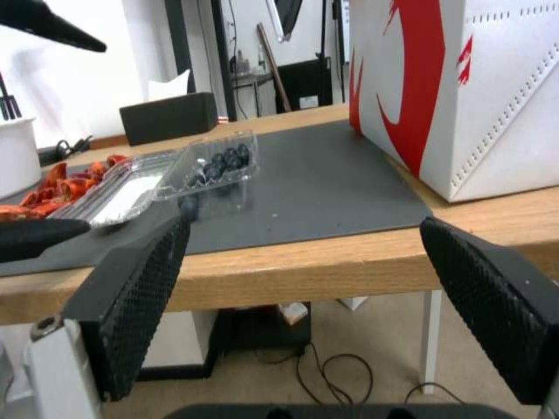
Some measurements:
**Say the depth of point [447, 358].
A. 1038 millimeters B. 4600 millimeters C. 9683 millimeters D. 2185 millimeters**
A.

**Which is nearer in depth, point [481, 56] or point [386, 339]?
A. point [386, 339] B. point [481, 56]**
B.

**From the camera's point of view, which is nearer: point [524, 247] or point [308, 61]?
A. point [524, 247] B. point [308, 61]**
A.

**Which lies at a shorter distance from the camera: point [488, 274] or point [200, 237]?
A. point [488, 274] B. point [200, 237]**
A.

